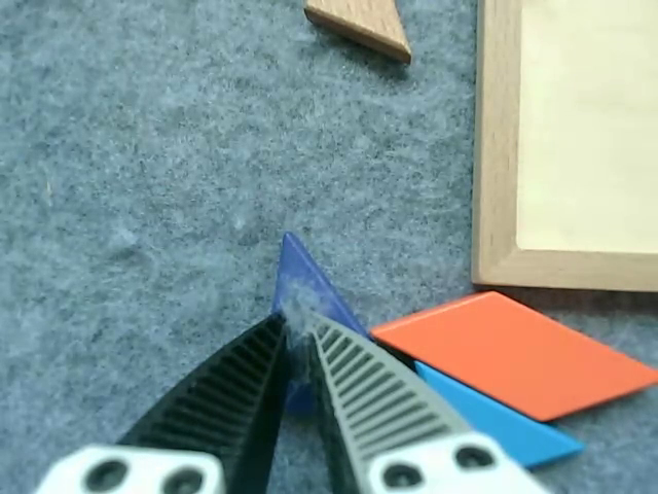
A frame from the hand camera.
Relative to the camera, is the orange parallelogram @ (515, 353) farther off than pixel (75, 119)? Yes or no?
No
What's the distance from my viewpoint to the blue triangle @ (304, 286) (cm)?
12.3 cm
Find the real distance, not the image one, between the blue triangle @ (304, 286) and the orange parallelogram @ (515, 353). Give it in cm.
5.6 cm
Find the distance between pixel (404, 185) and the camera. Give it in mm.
132 mm
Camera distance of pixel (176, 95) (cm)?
13.8 cm
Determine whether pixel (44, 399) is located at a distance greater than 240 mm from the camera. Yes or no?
No
